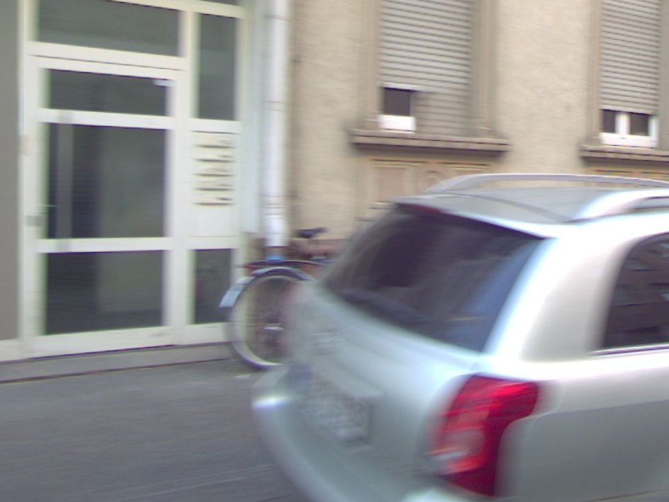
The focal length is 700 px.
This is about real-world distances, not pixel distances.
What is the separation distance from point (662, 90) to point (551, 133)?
66.5 inches

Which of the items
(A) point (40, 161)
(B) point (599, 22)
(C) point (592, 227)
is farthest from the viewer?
(B) point (599, 22)

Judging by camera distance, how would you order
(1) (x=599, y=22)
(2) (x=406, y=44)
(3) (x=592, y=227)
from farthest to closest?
(1) (x=599, y=22) → (2) (x=406, y=44) → (3) (x=592, y=227)

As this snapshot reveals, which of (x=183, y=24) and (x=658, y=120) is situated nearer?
(x=183, y=24)

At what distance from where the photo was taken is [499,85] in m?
6.28

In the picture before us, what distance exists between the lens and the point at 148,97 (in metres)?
7.22

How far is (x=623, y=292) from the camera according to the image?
11.1 ft

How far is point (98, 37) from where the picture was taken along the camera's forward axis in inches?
232

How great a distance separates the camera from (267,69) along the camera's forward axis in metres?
5.39

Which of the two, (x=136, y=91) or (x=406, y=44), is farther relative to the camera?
(x=136, y=91)

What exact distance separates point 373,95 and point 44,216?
2.61m

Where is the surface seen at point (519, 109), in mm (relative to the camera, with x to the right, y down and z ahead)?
(1766, -1293, 6403)

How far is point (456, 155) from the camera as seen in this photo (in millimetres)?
6182

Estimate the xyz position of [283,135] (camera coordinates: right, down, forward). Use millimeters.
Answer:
(-390, -880, 5611)

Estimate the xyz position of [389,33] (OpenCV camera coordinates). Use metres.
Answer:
(0.48, -1.84, 6.04)

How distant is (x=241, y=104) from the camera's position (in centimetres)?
583

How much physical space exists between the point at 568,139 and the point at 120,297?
4.64m

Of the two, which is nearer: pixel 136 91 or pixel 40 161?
pixel 40 161

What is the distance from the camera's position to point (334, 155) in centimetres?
581

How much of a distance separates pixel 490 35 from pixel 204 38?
8.38 feet

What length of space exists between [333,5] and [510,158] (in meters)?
2.14

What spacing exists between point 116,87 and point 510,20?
387 cm

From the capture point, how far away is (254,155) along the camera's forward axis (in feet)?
18.3
